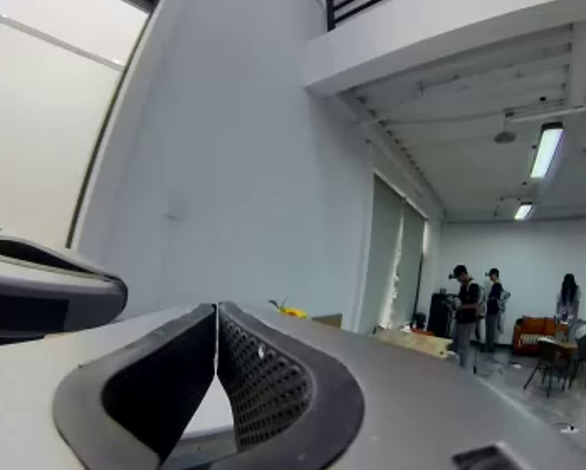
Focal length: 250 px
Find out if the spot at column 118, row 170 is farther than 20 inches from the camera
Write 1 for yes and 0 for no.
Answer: 1
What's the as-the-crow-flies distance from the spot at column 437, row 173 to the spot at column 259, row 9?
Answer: 137.4 inches.
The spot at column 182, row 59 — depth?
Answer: 38.7 inches.
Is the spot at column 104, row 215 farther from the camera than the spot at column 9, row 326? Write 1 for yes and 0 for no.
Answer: 1
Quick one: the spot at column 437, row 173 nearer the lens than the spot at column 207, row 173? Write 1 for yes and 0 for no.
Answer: 0
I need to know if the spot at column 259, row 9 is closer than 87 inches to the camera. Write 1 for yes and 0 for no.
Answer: 1
